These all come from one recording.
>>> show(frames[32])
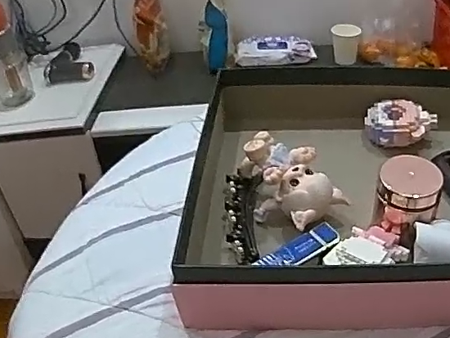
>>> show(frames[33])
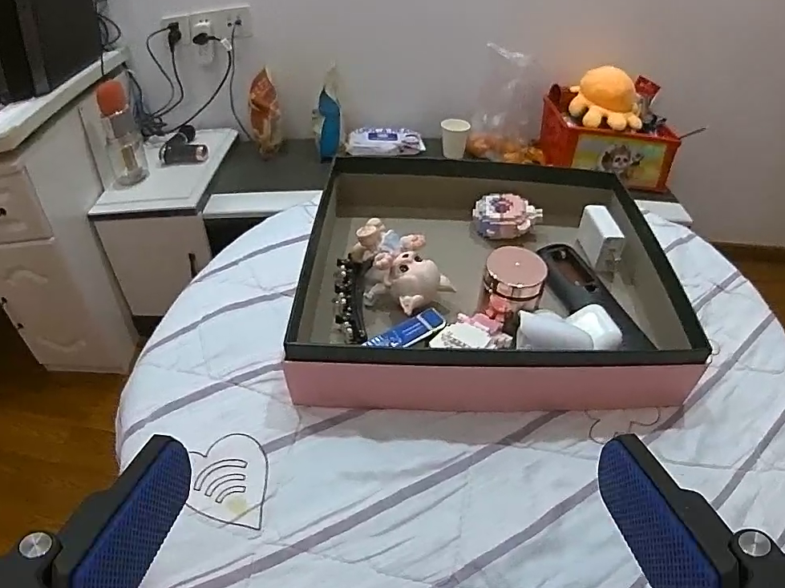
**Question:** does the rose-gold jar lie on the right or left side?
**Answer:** Right.

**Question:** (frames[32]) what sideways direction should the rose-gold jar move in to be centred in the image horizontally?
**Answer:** Left.

